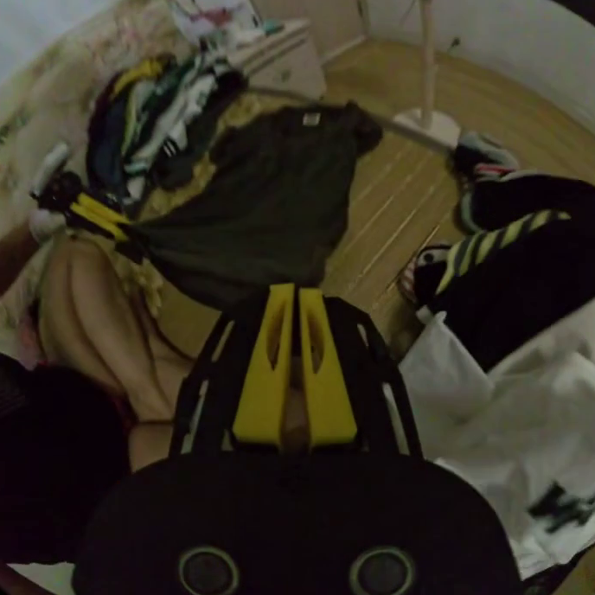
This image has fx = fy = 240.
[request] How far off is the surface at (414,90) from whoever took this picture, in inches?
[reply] 49.4 inches
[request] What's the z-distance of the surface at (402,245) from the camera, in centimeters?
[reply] 48.8 centimeters
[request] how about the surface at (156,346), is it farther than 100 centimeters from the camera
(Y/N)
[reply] N
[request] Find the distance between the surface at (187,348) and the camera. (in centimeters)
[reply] 61.0 centimeters
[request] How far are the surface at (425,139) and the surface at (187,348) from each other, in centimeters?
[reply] 86.9 centimeters
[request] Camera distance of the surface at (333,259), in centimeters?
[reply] 52.9 centimeters
